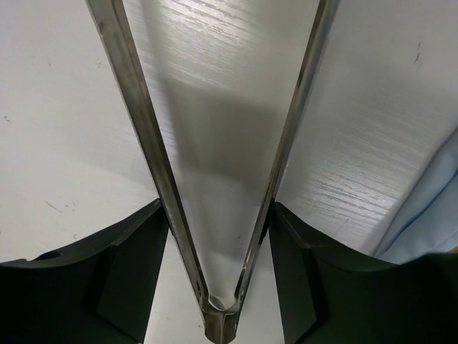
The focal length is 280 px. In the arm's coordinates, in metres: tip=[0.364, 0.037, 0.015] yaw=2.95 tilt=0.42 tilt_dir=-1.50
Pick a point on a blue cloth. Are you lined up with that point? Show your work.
Blue cloth: at (424, 227)
Spot straight below the gripper: (218, 201)
Error right in the picture ≈ 0.100 m
Error up in the picture ≈ 0.000 m
Picture right, in the arm's axes = (cos(yaw), sin(yaw)) = (cos(2.95), sin(2.95)) = (-0.982, 0.190)
Picture up, in the arm's axes = (-sin(yaw), cos(yaw)) = (-0.190, -0.982)
Move = error right · picture right + error up · picture up = 0.100 · (-0.982, 0.190) + 0.000 · (-0.190, -0.982) = (-0.098, 0.019) m
New position = tip + move = (0.364, 0.037) + (-0.098, 0.019) = (0.266, 0.056) m
Distance to move = √((-0.098)² + 0.019²) = 0.100 m
Lined up (within 0.02 m)? 0.100 ≥ 0.02, so no
